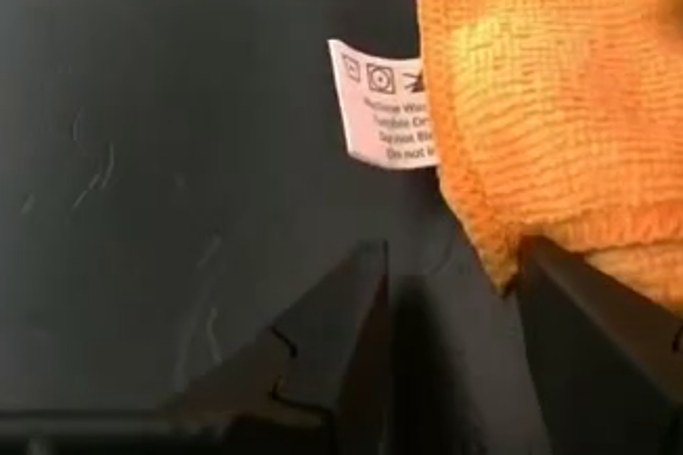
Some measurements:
Estimate the left/right move needed to align the gripper with the small tag seen at x=382, y=93.
=> Left: 1.3 centimeters.
In gripper-forward terms, how far away is the small tag seen at x=382, y=93 from the tips?
=> 2.4 centimeters.
For the small tag seen at x=382, y=93, give the up-or-down offset from the gripper's boresight in the wrist image.
=> Up: 2.3 centimeters.
